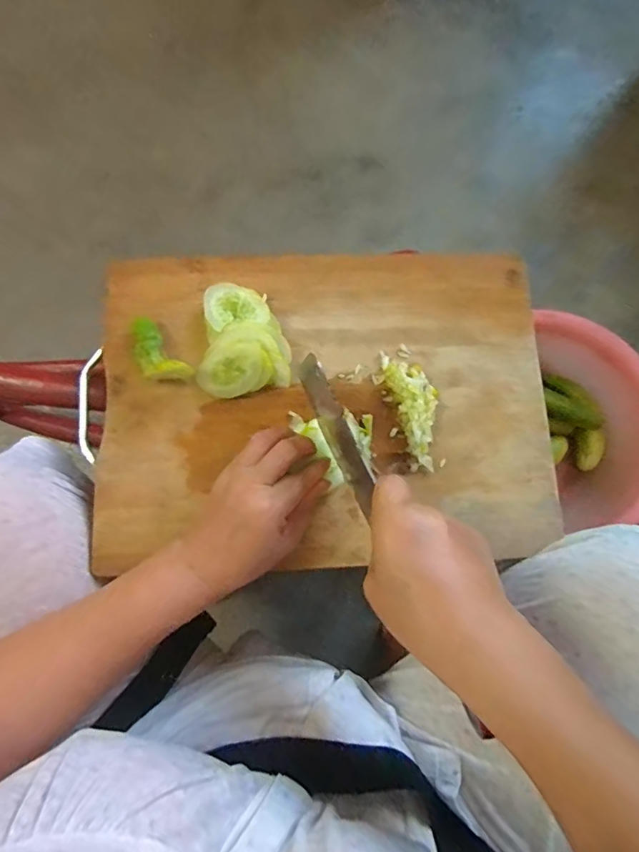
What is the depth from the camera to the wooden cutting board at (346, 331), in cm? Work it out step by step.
Edge pixels: (104, 420), (547, 420)
True size parallel to the image plane ~ 39.2 cm
Size in the image = 547 - 104 = 443 px
Focal length ~ 470 px
Distance from the camera = focal length * true size / size in the image = 470 * 39.2 / 443 = 41.6 cm
